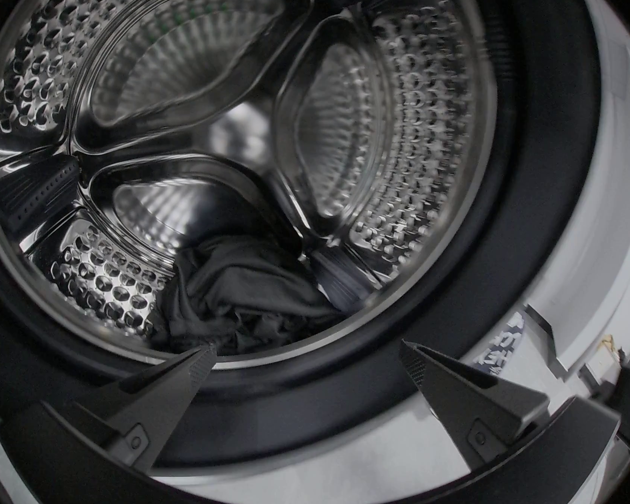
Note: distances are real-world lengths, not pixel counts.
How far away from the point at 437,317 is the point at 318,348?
9.7 cm

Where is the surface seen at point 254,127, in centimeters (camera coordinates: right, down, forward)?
(-7.7, -16.1, 21.7)

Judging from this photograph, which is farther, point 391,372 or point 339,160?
point 339,160

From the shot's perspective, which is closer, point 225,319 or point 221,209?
point 225,319

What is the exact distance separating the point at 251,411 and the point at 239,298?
0.093 m

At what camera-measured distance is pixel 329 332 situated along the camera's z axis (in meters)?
0.160

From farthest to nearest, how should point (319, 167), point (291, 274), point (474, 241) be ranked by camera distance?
point (319, 167)
point (291, 274)
point (474, 241)

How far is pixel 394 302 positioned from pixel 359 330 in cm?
3.8

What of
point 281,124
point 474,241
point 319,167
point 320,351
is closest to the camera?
point 474,241

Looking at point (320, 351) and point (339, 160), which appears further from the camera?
point (339, 160)

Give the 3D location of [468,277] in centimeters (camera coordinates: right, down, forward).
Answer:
(11.2, 1.9, 12.0)

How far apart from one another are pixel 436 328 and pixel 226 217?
0.960 feet

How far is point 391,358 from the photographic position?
13.2 centimetres

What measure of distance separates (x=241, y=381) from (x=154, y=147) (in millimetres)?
287

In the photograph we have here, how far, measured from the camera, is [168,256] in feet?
0.915

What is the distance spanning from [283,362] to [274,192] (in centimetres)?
23.1

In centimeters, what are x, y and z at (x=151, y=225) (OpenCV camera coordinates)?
(-25.0, -4.0, 23.8)

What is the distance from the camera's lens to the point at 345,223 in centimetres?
38.2

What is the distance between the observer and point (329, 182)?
0.321 m

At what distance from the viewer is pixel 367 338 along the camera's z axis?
15.2cm

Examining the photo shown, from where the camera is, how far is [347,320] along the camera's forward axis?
167mm

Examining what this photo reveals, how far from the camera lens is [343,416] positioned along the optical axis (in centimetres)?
10.6

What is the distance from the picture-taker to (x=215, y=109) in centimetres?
18.4
